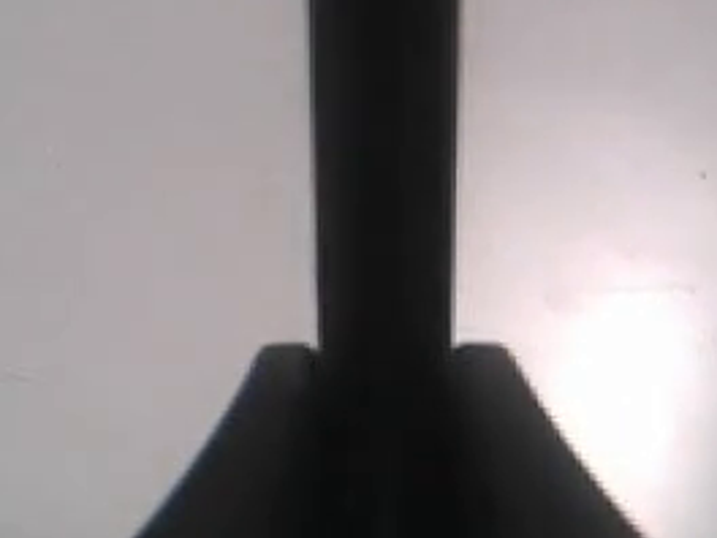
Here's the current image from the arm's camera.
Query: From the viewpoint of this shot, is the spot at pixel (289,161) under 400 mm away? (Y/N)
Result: Y
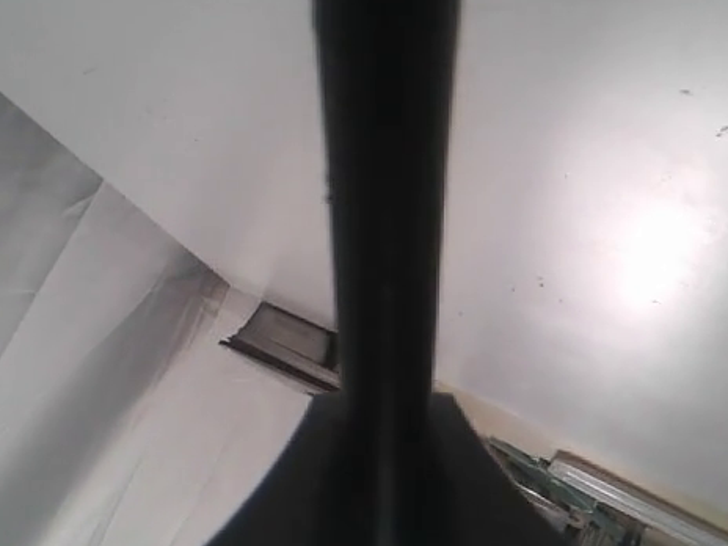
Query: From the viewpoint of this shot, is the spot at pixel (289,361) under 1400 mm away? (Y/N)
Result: Y
